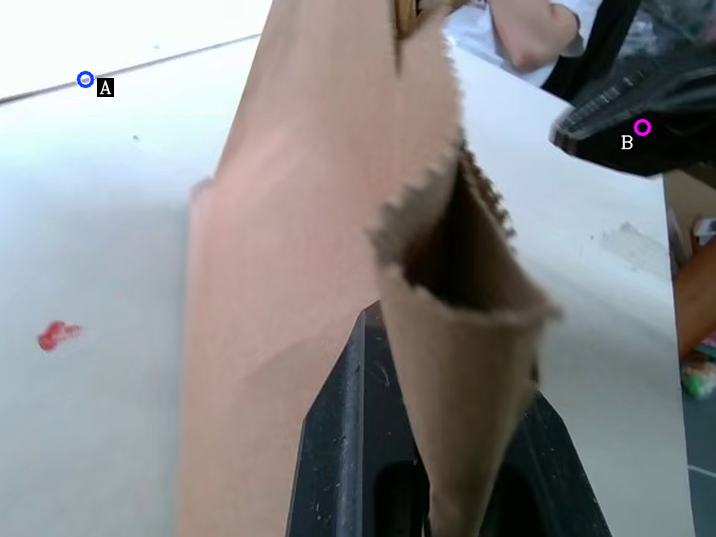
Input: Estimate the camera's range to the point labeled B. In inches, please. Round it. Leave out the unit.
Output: 5
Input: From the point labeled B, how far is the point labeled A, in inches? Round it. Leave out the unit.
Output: 12
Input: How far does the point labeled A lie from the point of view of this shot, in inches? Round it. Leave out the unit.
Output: 12
